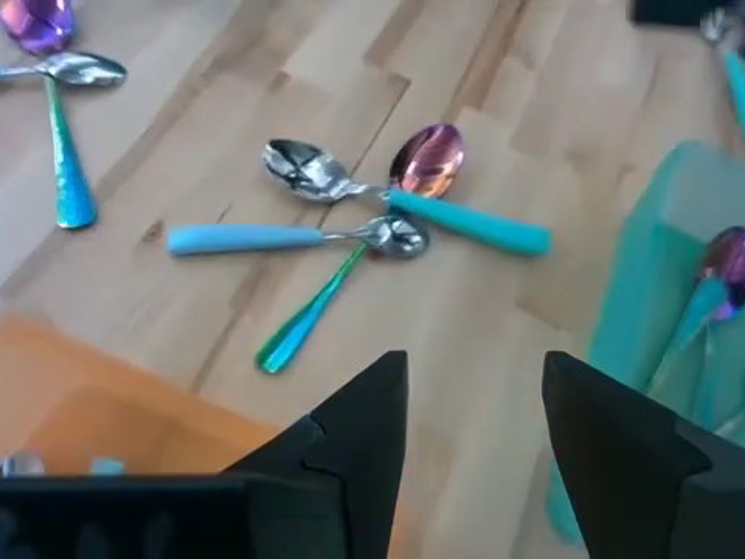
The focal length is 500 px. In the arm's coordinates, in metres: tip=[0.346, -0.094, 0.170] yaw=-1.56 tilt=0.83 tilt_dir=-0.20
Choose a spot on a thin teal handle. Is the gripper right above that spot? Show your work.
Thin teal handle: at (76, 202)
Spot straight below the gripper: (377, 467)
Gap right in the picture ≈ -0.183 m
Gap up in the picture ≈ 0.141 m
Picture right, in the arm's axes = (cos(yaw), sin(yaw)) = (cos(-1.56), sin(-1.56)) = (0.011, -1.000)
Picture up, in the arm's axes = (-sin(yaw), cos(yaw)) = (1.000, 0.011)
Move = gap right × picture right + gap up × picture up = -0.183 × (0.011, -1.000) + 0.141 × (1.000, 0.011) = (0.139, 0.185) m
New position = tip + move = (0.346, -0.094) + (0.139, 0.185) = (0.485, 0.091) m
Distance to move = √(0.139² + 0.185²) = 0.231 m
Lined up (within 0.02 m)? 0.231 ≥ 0.02, so no
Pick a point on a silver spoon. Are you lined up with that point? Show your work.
Silver spoon: at (393, 238)
Spot straight below the gripper: (377, 467)
Gap right in the picture ≈ 0.002 m
Gap up in the picture ≈ 0.137 m
Picture right, in the arm's axes = (cos(yaw), sin(yaw)) = (cos(-1.56), sin(-1.56)) = (0.011, -1.000)
Picture up, in the arm's axes = (-sin(yaw), cos(yaw)) = (1.000, 0.011)
Move = gap right × picture right + gap up × picture up = 0.002 × (0.011, -1.000) + 0.137 × (1.000, 0.011) = (0.137, 0.000) m
New position = tip + move = (0.346, -0.094) + (0.137, 0.000) = (0.483, -0.094) m
Distance to move = √(0.137² + 0.000²) = 0.137 m
Lined up (within 0.02 m)? 0.137 ≥ 0.02, so no
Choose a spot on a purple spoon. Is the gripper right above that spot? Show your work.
Purple spoon: at (48, 38)
Spot straight below the gripper: (377, 467)
Gap right in the picture ≈ -0.230 m
Gap up in the picture ≈ 0.260 m
Picture right, in the arm's axes = (cos(yaw), sin(yaw)) = (cos(-1.56), sin(-1.56)) = (0.011, -1.000)
Picture up, in the arm's axes = (-sin(yaw), cos(yaw)) = (1.000, 0.011)
Move = gap right × picture right + gap up × picture up = -0.230 × (0.011, -1.000) + 0.260 × (1.000, 0.011) = (0.257, 0.233) m
New position = tip + move = (0.346, -0.094) + (0.257, 0.233) = (0.603, 0.139) m
Distance to move = √(0.257² + 0.233²) = 0.347 m
Lined up (within 0.02 m)? 0.347 ≥ 0.02, so no
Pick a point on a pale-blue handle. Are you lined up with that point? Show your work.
Pale-blue handle: at (511, 235)
Spot straight below the gripper: (377, 467)
Gap right in the picture ≈ 0.079 m
Gap up in the picture ≈ 0.143 m
Picture right, in the arm's axes = (cos(yaw), sin(yaw)) = (cos(-1.56), sin(-1.56)) = (0.011, -1.000)
Picture up, in the arm's axes = (-sin(yaw), cos(yaw)) = (1.000, 0.011)
Move = gap right × picture right + gap up × picture up = 0.079 × (0.011, -1.000) + 0.143 × (1.000, 0.011) = (0.144, -0.077) m
New position = tip + move = (0.346, -0.094) + (0.144, -0.077) = (0.490, -0.171) m
Distance to move = √(0.144² + (-0.077)²) = 0.163 m
Lined up (within 0.02 m)? 0.163 ≥ 0.02, so no
